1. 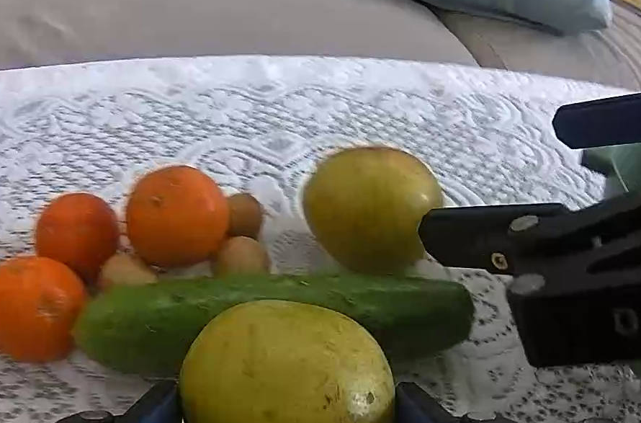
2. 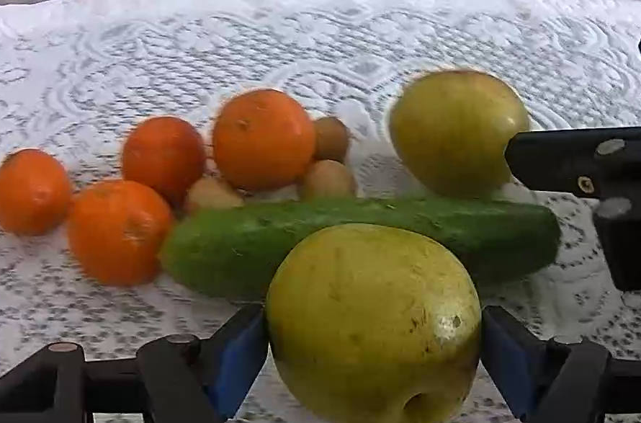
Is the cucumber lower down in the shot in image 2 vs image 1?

no

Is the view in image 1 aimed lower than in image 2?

no

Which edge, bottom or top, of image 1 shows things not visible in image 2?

top

